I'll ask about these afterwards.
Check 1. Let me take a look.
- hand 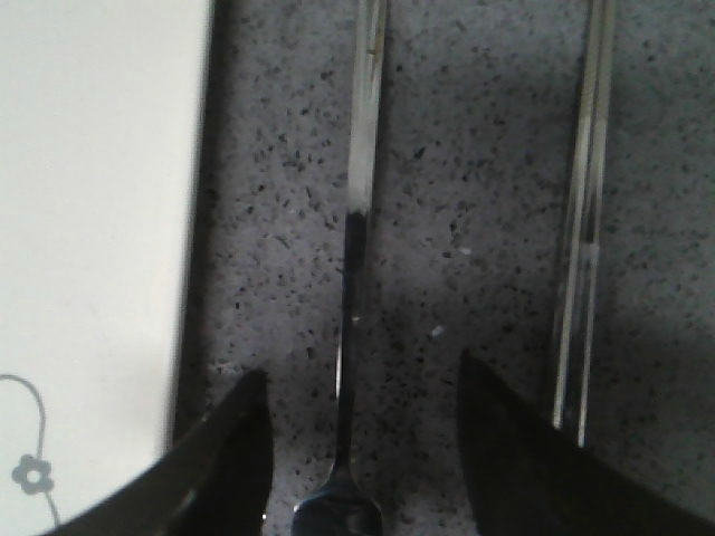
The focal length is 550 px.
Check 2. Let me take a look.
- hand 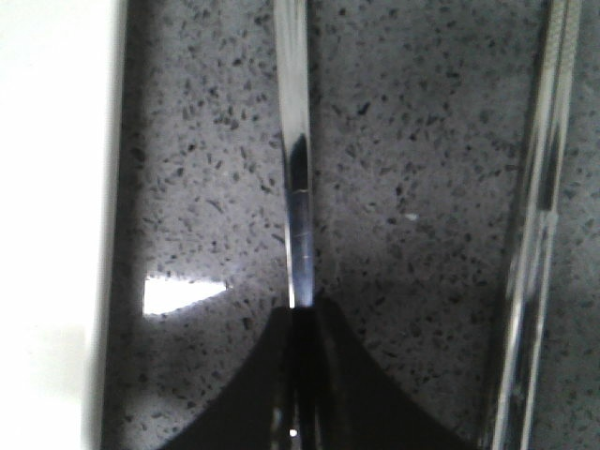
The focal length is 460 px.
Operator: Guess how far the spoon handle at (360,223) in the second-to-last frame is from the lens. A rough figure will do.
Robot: About 16 cm.
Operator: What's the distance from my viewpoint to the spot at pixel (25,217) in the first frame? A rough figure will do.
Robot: About 16 cm.
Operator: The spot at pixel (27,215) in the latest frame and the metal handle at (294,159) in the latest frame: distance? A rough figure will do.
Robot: About 7 cm.
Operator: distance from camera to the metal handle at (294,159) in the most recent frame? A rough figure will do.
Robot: About 12 cm.
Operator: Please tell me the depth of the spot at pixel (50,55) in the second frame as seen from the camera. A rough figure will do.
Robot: About 12 cm.
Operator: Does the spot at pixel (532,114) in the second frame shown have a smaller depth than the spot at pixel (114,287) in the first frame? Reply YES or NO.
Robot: YES.
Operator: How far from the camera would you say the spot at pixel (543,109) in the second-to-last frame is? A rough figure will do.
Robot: About 16 cm.
